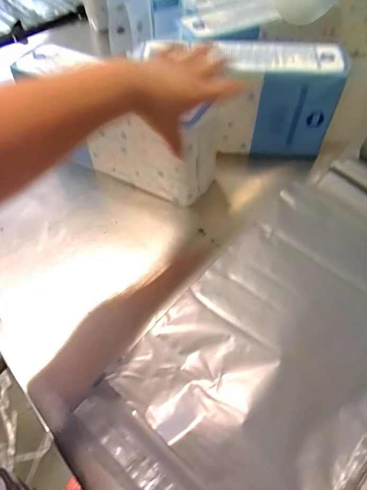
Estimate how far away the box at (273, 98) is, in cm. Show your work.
Opposite edges: (219, 105), (337, 104)
Actual size ≈ 20.5 cm
Size in the image = sqrt((337 - 219)^2 + (105 - 104)^2) = 118 px
Focal length ≈ 350 px
Depth = focal length * actual size / size in the image = 350 * 20.5 / 118 = 60.8 cm
